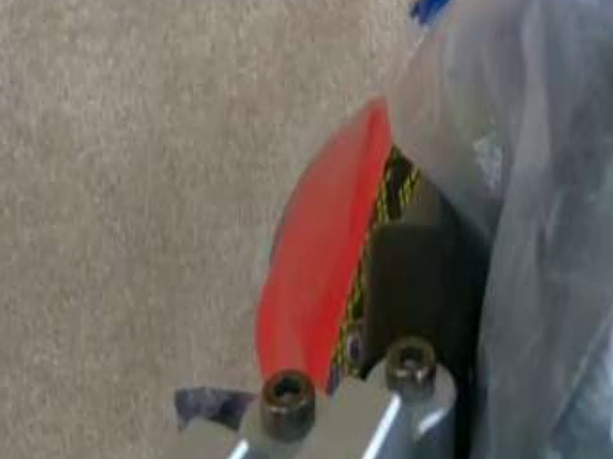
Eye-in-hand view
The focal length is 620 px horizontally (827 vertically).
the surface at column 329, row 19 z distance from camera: 0.493 m
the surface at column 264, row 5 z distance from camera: 0.479 m
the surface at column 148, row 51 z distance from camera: 0.452 m
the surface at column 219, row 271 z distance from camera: 0.451 m
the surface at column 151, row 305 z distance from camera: 0.436 m
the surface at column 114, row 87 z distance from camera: 0.443 m
